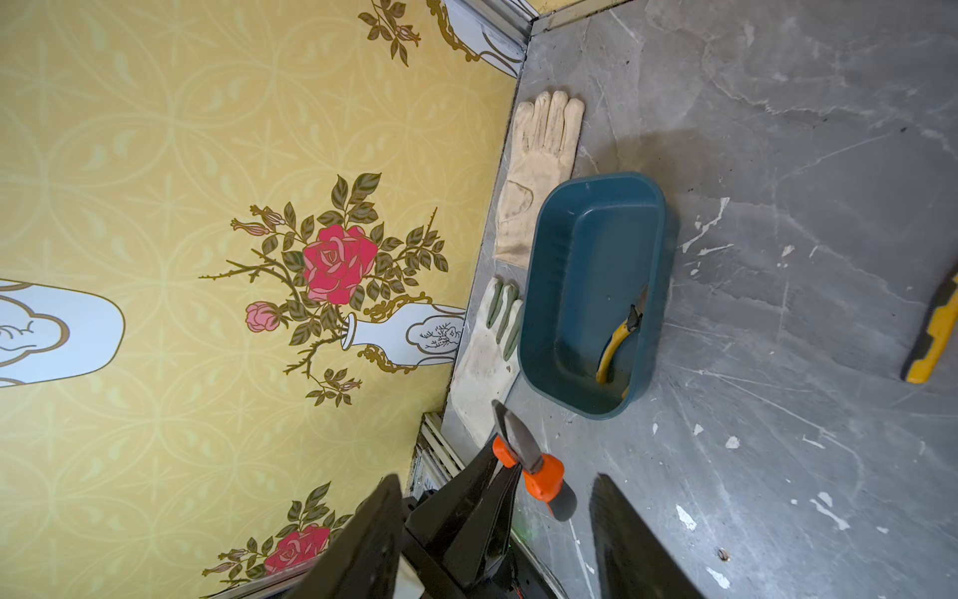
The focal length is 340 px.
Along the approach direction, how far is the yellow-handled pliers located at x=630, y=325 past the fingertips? For the fingertips to be even with the yellow-handled pliers located at x=630, y=325, the arm must advance 26.5 cm.
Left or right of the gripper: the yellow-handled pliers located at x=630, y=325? To reach the yellow-handled pliers located at x=630, y=325, the hand has to go right.
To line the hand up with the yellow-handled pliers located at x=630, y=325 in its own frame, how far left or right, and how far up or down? To line the gripper up with the yellow-handled pliers located at x=630, y=325 in its own frame, it should move 15.6 cm right and 10.3 cm down.
